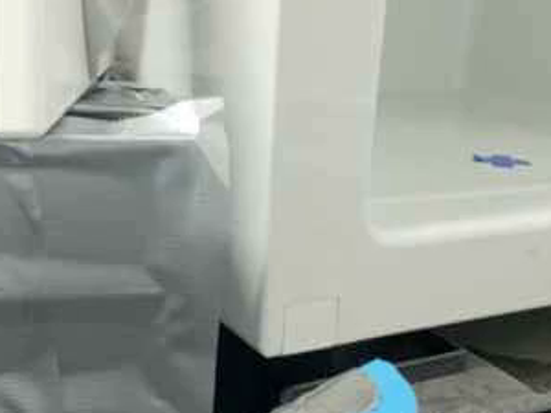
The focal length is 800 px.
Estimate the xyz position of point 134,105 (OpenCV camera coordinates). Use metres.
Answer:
(-0.038, -0.027, 0.217)

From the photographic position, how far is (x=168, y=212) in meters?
0.196

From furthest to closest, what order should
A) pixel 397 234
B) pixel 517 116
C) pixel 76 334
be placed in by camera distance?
pixel 517 116 > pixel 397 234 > pixel 76 334

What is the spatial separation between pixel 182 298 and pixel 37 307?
3.6 cm

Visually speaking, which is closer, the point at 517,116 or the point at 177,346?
the point at 177,346

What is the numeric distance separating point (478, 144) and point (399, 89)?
0.173 m

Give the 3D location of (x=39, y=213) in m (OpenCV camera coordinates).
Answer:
(-0.056, 0.002, 0.189)

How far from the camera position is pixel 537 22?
528 mm

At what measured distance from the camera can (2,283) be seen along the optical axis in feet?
0.631

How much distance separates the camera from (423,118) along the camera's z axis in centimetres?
47.6

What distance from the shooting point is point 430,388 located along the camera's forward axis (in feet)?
0.838

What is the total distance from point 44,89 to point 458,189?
17.0 cm

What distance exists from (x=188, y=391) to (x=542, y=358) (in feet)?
0.457

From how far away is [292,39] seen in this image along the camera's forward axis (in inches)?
8.28

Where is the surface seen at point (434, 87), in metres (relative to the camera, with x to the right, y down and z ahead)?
(0.113, -0.084, 0.579)

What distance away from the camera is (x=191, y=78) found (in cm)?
25.2

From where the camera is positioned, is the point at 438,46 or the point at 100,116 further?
the point at 438,46

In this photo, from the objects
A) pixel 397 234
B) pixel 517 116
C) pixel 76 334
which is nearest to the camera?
pixel 76 334

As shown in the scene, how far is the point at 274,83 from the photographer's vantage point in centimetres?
21.1

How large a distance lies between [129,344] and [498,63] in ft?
1.389

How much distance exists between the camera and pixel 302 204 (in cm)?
22.3

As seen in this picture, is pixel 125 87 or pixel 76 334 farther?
pixel 125 87
